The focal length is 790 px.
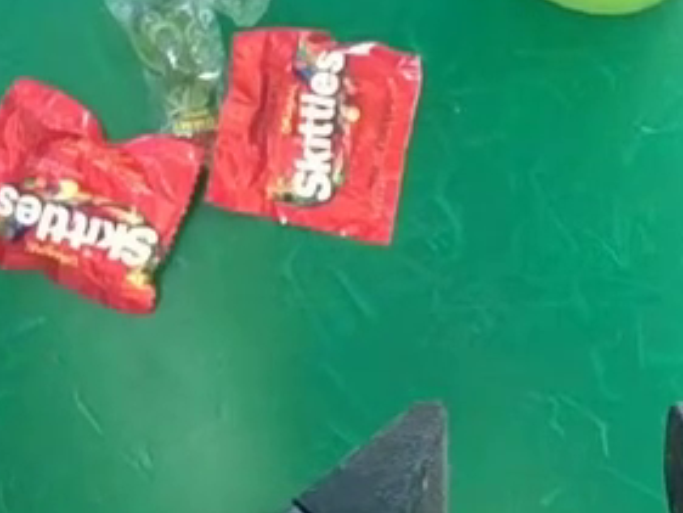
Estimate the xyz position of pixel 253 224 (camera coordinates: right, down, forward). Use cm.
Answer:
(-3.2, -1.2, 32.4)

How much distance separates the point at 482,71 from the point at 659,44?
82 mm

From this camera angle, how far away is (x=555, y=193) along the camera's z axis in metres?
0.327

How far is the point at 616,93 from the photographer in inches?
13.15

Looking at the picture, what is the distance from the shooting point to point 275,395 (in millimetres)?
314

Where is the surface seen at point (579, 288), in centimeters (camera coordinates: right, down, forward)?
(10.0, 1.3, 32.1)

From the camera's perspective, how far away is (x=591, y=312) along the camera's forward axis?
319 mm

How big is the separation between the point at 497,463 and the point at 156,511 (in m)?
0.130

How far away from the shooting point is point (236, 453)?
0.311 metres

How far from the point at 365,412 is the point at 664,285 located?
13.7 cm

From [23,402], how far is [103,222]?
7.2 centimetres

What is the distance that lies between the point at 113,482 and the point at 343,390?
3.56 inches

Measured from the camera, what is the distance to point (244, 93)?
12.65 inches

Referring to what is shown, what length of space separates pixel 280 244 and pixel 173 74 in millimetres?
76

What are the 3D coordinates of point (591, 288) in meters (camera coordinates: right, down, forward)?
(0.105, 0.013, 0.321)

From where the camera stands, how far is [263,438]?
1.022 ft

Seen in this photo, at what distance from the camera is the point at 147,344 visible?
317mm

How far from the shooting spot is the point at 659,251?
323mm
